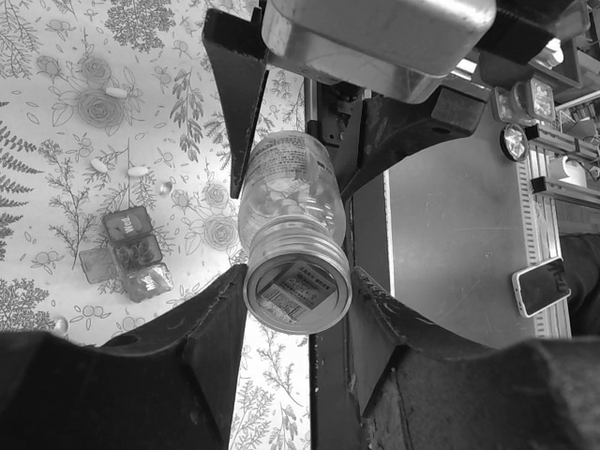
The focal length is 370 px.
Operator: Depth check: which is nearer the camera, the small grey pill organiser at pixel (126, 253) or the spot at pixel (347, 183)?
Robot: the spot at pixel (347, 183)
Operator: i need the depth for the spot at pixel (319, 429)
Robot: approx. 42.0 cm
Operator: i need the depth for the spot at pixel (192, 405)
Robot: approx. 7.2 cm
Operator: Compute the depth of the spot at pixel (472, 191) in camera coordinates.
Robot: approx. 62.7 cm
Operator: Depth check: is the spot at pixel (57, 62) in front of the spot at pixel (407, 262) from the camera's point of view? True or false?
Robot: true
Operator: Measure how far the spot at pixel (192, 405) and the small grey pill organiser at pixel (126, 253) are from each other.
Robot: approx. 29.6 cm
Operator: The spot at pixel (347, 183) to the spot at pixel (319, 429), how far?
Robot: approx. 34.2 cm
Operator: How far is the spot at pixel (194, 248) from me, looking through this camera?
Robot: approx. 38.6 cm
